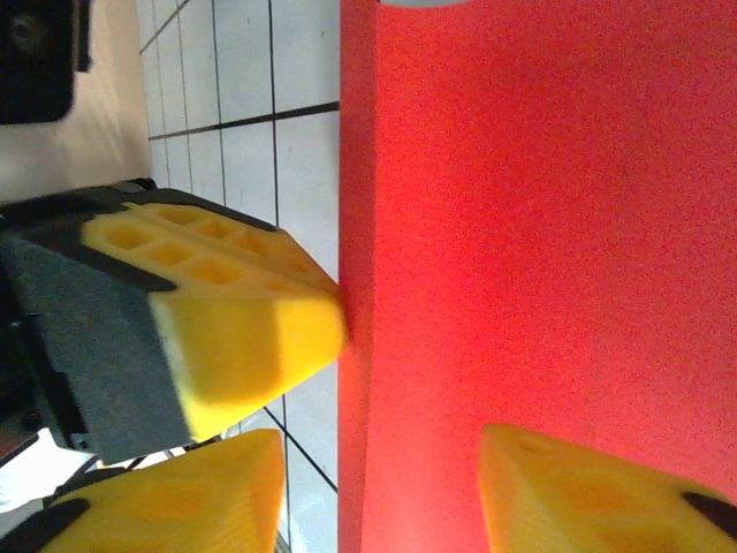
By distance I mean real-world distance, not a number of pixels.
<question>Report the point-to-point distance between point (729, 422) and point (352, 439).</question>
<answer>17 cm</answer>
<question>At what distance from the camera does point (523, 74) appear?</question>
<answer>12 cm</answer>
<question>Where along the depth axis is point (708, 58), counting from the camera?</question>
<answer>9 cm</answer>
<question>Estimate the camera's range to point (408, 36).</question>
<answer>15 cm</answer>
<question>quick q: point (352, 439) farther from cam than point (514, 19)? Yes or no?</question>
<answer>Yes</answer>
<question>What distance is point (729, 422) from the camera at?</question>
<answer>9 cm</answer>
<question>What's the range from the camera to point (559, 27)?</question>
<answer>11 cm</answer>
